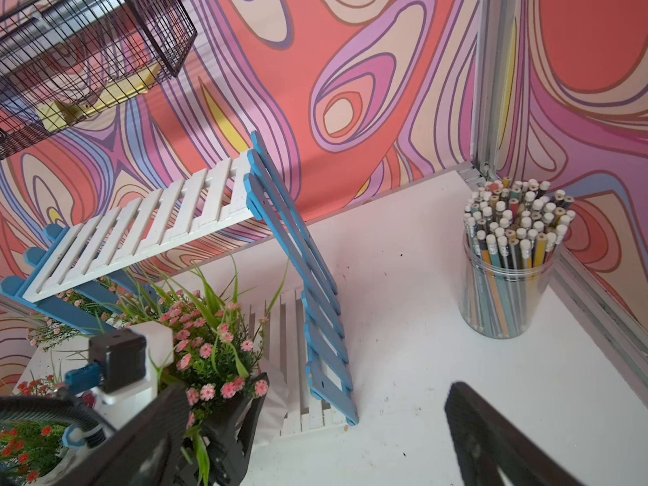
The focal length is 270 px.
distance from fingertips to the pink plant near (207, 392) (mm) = 171
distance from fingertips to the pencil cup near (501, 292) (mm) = 276
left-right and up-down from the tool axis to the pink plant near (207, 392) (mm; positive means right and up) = [-94, -115]
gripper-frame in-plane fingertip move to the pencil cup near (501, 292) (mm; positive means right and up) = [193, -87]
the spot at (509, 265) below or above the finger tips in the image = above
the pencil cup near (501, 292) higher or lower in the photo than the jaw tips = higher
